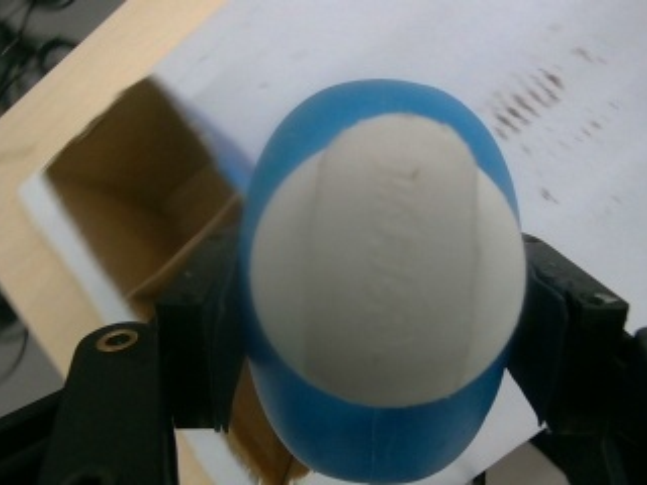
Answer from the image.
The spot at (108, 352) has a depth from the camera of 6.7 centimetres.
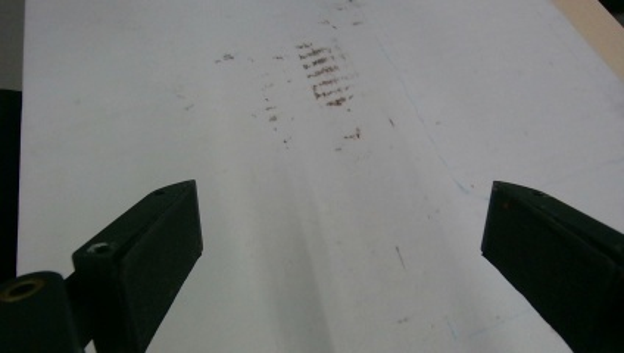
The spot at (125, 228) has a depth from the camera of 6.9 centimetres.
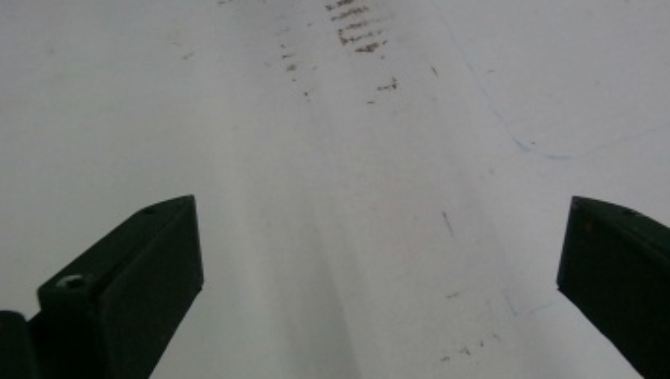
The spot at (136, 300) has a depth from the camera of 6.9 centimetres.
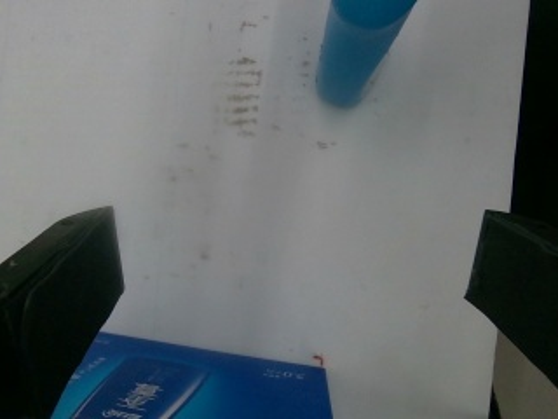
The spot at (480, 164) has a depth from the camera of 33.2 centimetres.
